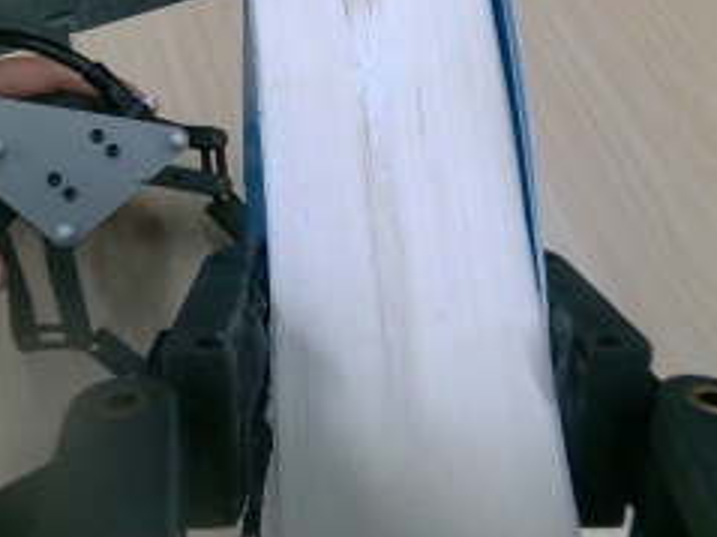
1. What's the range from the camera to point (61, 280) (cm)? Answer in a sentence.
The camera sees point (61, 280) at a depth of 27.5 cm.
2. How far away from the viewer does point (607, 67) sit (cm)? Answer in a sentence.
Point (607, 67) is at a depth of 38.9 cm.
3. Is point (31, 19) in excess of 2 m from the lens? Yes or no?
No
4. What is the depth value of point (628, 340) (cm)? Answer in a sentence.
The distance between the lens and point (628, 340) is 7.8 cm.
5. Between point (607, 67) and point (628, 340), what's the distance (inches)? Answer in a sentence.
The segment joining point (607, 67) and point (628, 340) has a length of 14.0 in.
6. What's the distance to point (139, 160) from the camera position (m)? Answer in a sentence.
The estimated depth of point (139, 160) from the camera is 0.231 m.
